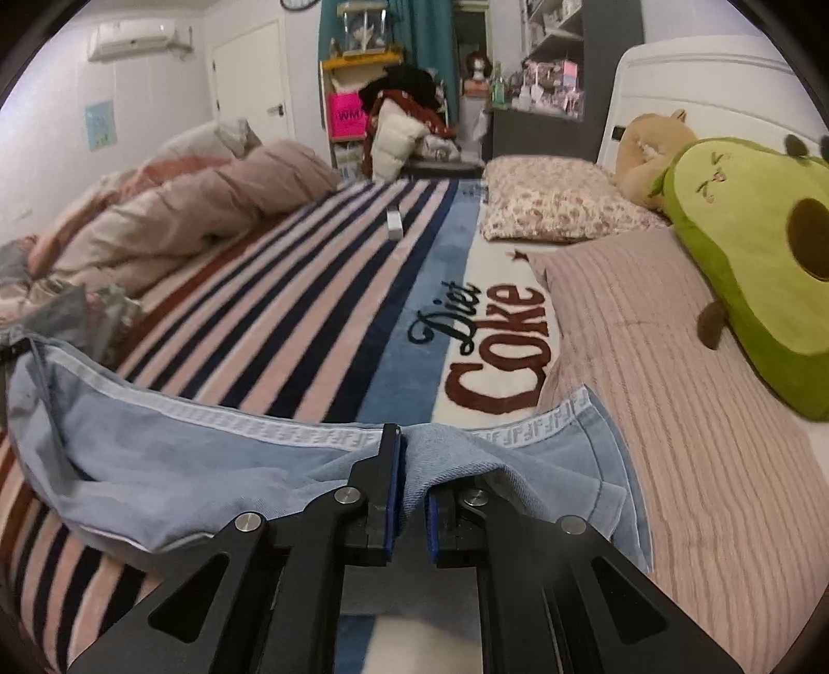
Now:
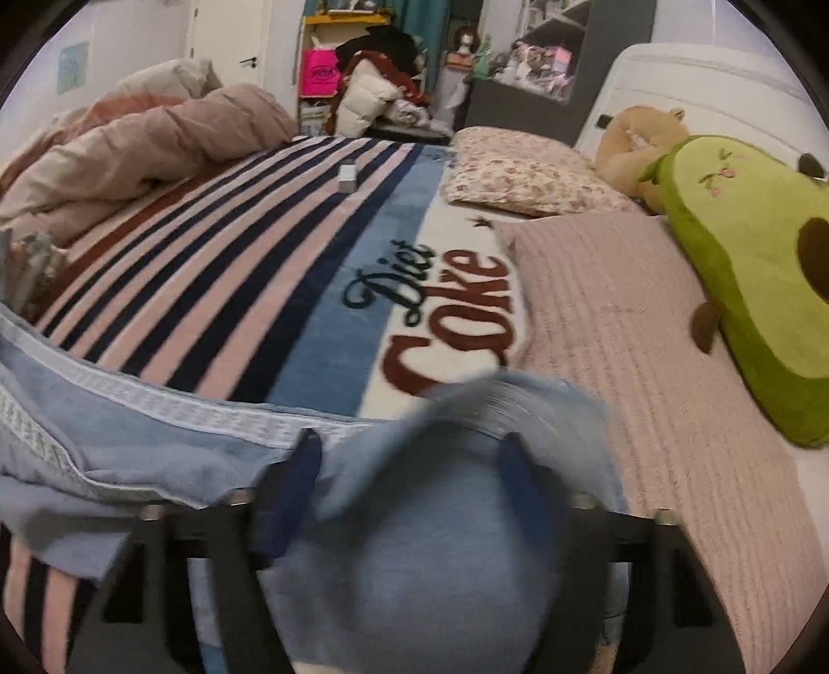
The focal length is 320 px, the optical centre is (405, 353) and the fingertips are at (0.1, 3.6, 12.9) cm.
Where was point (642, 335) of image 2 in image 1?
[650, 341]
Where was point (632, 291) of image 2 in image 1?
[642, 304]
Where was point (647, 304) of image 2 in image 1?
[656, 313]
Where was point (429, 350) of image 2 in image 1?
[482, 372]
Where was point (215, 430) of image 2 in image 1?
[316, 444]
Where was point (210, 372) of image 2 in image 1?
[304, 401]
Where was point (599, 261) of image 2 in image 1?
[613, 281]
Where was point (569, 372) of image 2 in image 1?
[590, 379]
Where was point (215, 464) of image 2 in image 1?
[319, 472]
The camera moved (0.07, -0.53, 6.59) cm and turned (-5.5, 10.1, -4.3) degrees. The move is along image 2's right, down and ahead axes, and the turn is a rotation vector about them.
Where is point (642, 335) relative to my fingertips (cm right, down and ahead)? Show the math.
Match in image 1: (650, 341)
Lens distortion: too large to triangulate
Depth ≈ 18.7 cm
Right of the camera ≈ 17.3 cm
Down from the camera ≈ -1.3 cm
From the fingertips = (right, down, depth) - fingertips = (17.3, -1.3, 18.7) - (0.1, 3.6, 12.9) = (17.2, -4.9, 5.8) cm
Between the fingers? no
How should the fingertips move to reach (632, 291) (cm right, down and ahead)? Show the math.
Match in image 1: (642, 304)
Lens distortion: too large to triangulate
Depth ≈ 21.6 cm
Right of the camera ≈ 19.1 cm
Down from the camera ≈ -5.2 cm
From the fingertips = (right, down, depth) - fingertips = (19.1, -5.2, 21.6) - (0.1, 3.6, 12.9) = (19.0, -8.8, 8.7) cm
Between the fingers? no
